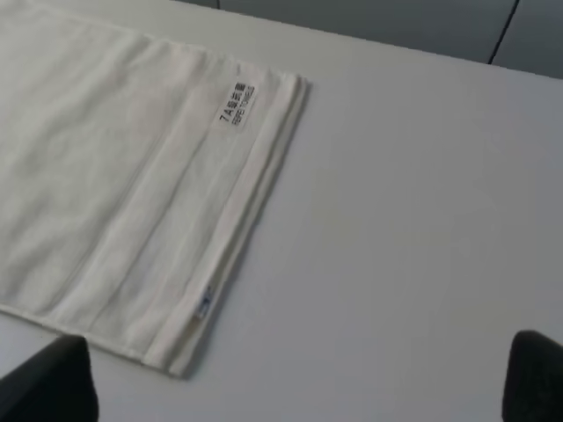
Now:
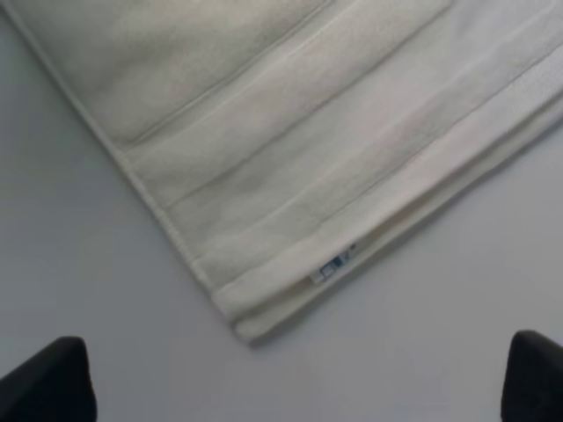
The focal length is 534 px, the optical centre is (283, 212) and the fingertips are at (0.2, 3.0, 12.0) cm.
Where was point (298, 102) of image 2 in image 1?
[137, 238]
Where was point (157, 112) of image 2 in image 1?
[57, 285]
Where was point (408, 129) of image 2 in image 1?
[202, 220]
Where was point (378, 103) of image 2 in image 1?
[181, 216]
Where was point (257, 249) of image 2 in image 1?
[157, 318]
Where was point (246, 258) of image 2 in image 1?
[153, 326]
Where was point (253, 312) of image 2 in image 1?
[175, 352]
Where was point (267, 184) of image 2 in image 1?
[144, 285]
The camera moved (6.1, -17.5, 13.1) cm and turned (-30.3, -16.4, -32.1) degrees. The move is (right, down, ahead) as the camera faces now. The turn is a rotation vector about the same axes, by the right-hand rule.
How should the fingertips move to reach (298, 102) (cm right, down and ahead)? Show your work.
Same point in image 1: (137, 238)
Lens distortion: small
Corrected for the turn = (137, 238) rotated by (30.3, 16.4, 32.1) degrees = (374, -99)
Disparity in y = -99 − 102 = -201 px
Pixels from centre = -99 − 212 = -311 px
Depth = (focal length × move down − pixels from centre × move ahead) / disparity = (534 × (-17.5) − (-311) × 13.1) / (-201) = (-9345 − (-4074.1)) / (-201) = -5270.9 / (-201) = 26.2 cm
Right of the camera = (x − centre x) × depth / focal length = (298 − 283) × 26.2 / 534 = 0.7 cm
Down from the camera = (y − centre y) × depth / focal length = (102 − 212) × 26.2 / 534 = -5.4 cm
From the fingertips = (right, down, depth) − fingertips = (0.7, -5.4, 26.2) − (0.2, 3.0, 12.0) = (0.5, -8.4, 14.2) cm
Between the fingers? no
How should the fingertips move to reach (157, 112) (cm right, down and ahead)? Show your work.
Same point in image 1: (57, 285)
Lens distortion: small
Corrected for the turn = (57, 285) rotated by (30.3, 16.4, 32.1) degrees = (279, -90)
Disparity in y = -90 − 112 = -202 px
Pixels from centre = -90 − 212 = -302 px
Depth = (focal length × move down − pixels from centre × move ahead) / disparity = (534 × (-17.5) − (-302) × 13.1) / (-202) = (-9345 − (-3956.2)) / (-202) = -5388.8 / (-202) = 26.7 cm
Right of the camera = (x − centre x) × depth / focal length = (157 − 283) × 26.7 / 534 = -6.3 cm
Down from the camera = (y − centre y) × depth / focal length = (112 − 212) × 26.7 / 534 = -5.0 cm
From the fingertips = (right, down, depth) − fingertips = (-6.3, -5.0, 26.7) − (0.2, 3.0, 12.0) = (-6.5, -8.0, 14.7) cm
Between the fingers? no
